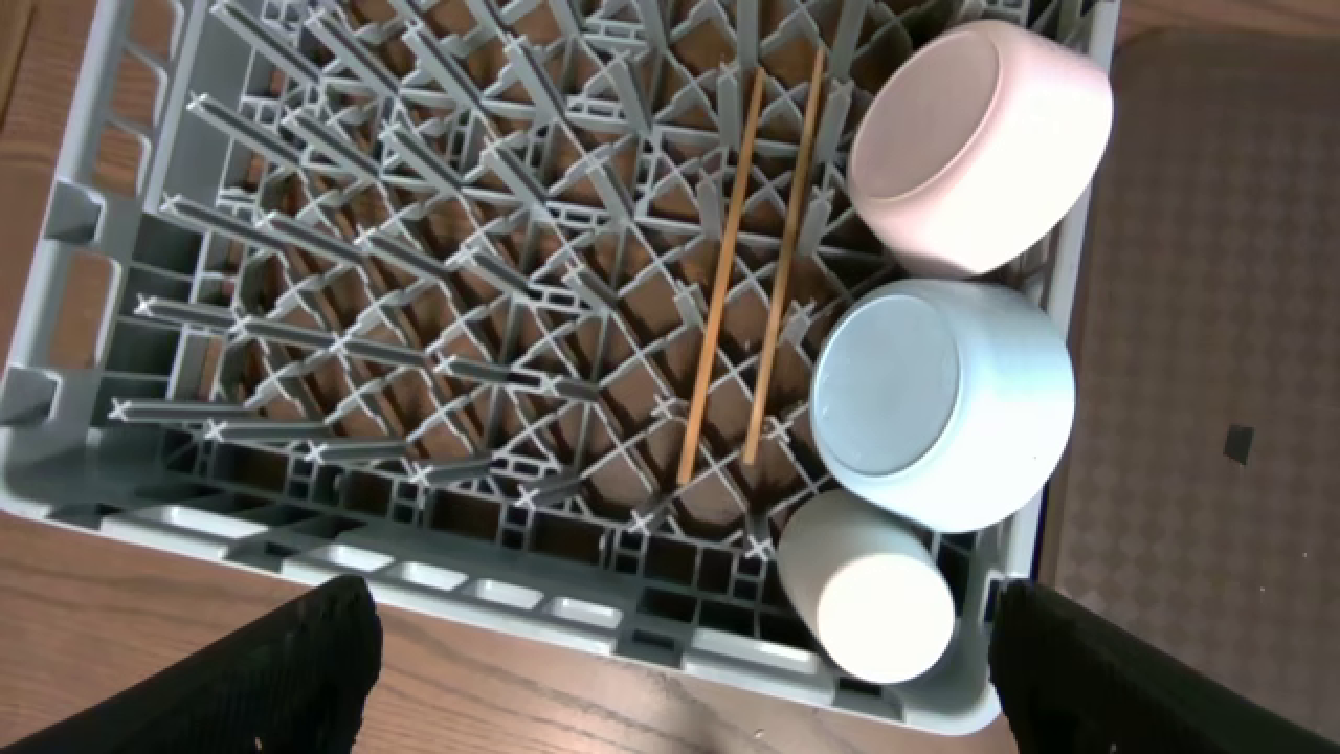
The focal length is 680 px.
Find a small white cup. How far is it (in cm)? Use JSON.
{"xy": [869, 597], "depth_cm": 28.1}
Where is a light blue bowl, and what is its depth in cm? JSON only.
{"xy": [945, 403], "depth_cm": 27.0}
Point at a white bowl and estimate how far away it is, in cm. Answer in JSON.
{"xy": [980, 143], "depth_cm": 27.2}
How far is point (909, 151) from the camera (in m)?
0.304
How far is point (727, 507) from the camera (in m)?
0.387
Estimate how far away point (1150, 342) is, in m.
0.371
